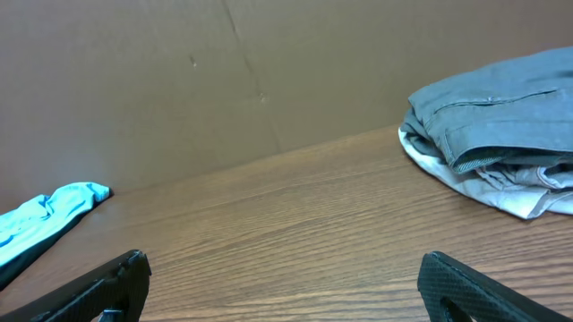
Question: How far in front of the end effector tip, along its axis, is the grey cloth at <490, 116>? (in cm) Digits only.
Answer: 24

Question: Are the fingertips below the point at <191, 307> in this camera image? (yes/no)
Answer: No.

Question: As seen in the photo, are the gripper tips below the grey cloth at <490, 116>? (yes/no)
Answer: Yes.

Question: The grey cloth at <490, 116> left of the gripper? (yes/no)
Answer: No.

